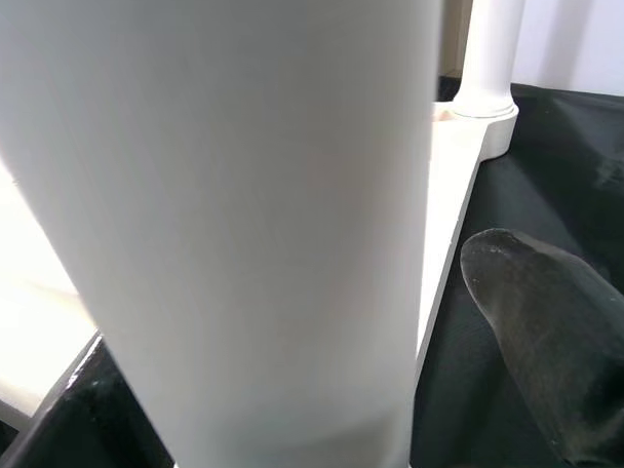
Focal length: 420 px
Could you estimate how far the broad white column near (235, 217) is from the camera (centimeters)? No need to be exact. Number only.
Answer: 5
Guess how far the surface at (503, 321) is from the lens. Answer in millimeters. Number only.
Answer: 82
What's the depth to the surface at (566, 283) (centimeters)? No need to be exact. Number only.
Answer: 7
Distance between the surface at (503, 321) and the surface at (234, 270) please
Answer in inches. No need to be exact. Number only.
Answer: 2
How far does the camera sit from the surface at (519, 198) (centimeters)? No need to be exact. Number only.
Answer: 30
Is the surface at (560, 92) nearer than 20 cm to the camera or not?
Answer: no
